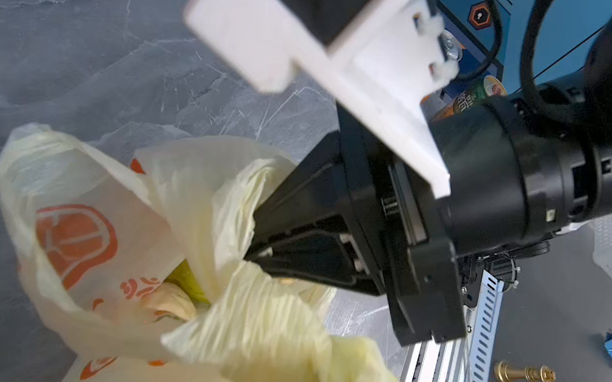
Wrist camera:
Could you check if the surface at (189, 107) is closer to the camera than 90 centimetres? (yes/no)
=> yes
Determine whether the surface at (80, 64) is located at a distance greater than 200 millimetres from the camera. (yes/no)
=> yes
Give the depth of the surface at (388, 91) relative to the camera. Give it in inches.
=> ~4.2 inches
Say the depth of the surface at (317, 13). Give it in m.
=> ~0.087 metres
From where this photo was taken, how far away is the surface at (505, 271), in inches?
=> ~20.2 inches
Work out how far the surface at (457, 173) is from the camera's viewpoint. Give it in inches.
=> ~4.8 inches
